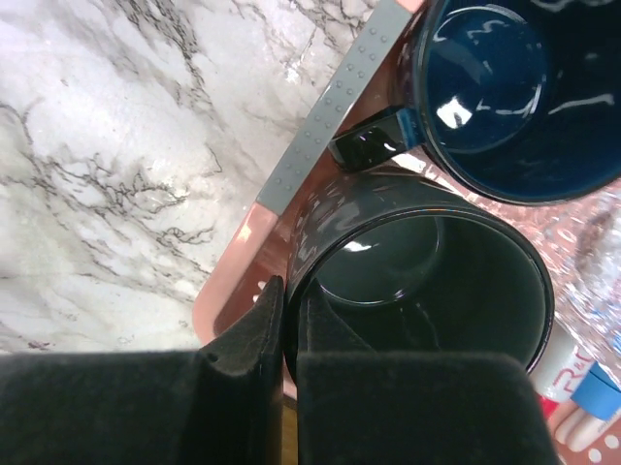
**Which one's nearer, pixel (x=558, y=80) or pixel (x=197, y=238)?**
That's pixel (x=558, y=80).

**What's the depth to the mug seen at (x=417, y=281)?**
It's roughly 7.7 inches from the lens.

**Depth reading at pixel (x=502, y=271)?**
Looks like 5.6 inches.

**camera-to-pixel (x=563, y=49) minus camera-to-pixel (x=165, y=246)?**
Just about -2.3 inches.

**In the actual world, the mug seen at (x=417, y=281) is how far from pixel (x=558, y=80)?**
The distance is about 4.6 inches.

